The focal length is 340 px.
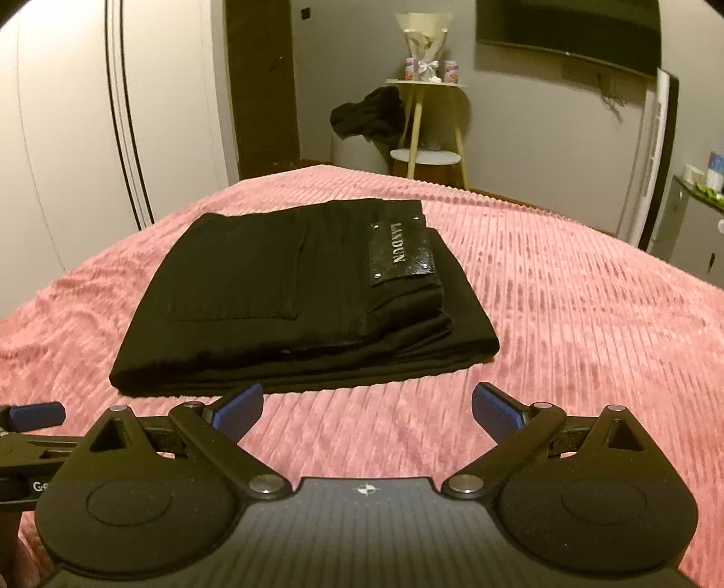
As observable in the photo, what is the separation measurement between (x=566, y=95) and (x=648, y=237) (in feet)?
2.74

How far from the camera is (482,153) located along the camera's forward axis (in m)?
1.77

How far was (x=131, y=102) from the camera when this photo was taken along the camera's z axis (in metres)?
0.91

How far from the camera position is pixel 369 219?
364mm

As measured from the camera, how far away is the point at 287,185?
26.22 inches

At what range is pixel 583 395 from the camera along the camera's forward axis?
24.7 cm

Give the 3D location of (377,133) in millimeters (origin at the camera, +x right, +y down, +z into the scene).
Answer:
(63, -999, 1754)

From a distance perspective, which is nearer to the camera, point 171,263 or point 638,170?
point 171,263

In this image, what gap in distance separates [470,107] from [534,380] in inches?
75.45

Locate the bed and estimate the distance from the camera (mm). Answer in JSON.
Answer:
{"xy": [566, 326], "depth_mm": 317}

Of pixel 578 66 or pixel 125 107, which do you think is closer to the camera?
pixel 125 107

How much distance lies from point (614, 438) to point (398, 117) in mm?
2057

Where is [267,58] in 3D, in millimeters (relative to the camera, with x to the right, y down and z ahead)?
(-822, -2085, 2177)

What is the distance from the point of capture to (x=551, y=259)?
0.42m

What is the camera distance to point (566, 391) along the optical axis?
253 millimetres

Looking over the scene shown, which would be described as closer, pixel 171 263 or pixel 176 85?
pixel 171 263

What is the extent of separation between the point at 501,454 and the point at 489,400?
0.157 feet

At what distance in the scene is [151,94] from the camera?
95.7cm
